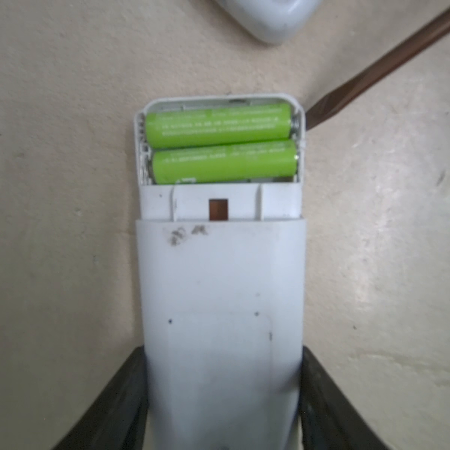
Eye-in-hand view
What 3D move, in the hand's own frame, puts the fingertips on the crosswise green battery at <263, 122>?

1.3 cm right / 7.8 cm up / 1.6 cm forward

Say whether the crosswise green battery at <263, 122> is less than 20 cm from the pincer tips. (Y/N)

Y

